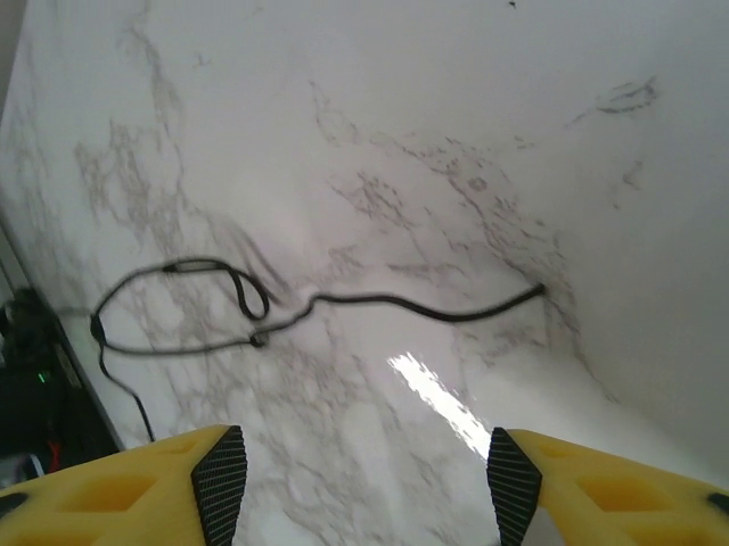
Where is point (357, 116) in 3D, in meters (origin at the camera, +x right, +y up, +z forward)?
(-0.003, 0.060, 0.167)

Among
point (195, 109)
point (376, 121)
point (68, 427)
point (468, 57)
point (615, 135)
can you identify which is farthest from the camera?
point (68, 427)

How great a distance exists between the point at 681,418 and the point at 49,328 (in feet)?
1.262

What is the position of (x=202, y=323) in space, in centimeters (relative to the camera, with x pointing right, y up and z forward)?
(-8.1, -2.3, 22.3)

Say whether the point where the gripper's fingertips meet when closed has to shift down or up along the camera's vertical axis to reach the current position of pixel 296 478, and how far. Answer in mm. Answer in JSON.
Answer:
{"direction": "down", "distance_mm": 47}

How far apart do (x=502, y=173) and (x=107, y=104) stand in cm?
26.9

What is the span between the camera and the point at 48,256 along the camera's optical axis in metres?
0.343

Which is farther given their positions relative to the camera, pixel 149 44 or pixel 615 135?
pixel 149 44

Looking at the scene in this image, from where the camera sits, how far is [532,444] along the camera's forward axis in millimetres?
80

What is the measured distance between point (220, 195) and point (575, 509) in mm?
197

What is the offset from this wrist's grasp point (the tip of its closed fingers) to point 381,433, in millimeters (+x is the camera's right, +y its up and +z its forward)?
(5, -20, 66)

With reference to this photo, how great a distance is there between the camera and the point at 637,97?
11.4cm

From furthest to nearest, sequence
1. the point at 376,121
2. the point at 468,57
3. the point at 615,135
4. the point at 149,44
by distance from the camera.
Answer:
1. the point at 149,44
2. the point at 376,121
3. the point at 468,57
4. the point at 615,135

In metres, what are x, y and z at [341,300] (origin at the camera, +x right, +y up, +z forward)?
(-0.009, -0.009, 0.171)

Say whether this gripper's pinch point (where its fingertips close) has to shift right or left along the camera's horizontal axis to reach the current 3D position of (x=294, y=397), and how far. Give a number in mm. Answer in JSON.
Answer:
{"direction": "left", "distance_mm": 29}

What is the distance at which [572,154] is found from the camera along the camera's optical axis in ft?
0.403

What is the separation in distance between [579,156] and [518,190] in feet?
0.059

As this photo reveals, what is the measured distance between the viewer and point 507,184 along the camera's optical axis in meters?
0.134

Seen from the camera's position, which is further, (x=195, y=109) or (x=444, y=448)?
(x=195, y=109)

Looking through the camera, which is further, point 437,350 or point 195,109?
point 195,109

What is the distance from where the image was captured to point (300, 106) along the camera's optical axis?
18.5 centimetres

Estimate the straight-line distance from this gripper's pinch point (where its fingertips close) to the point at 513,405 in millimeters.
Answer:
58

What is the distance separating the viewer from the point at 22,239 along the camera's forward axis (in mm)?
378

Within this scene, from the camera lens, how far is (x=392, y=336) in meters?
0.157

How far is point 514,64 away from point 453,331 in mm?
83

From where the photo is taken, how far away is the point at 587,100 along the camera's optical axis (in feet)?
0.396

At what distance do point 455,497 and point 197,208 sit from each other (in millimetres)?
176
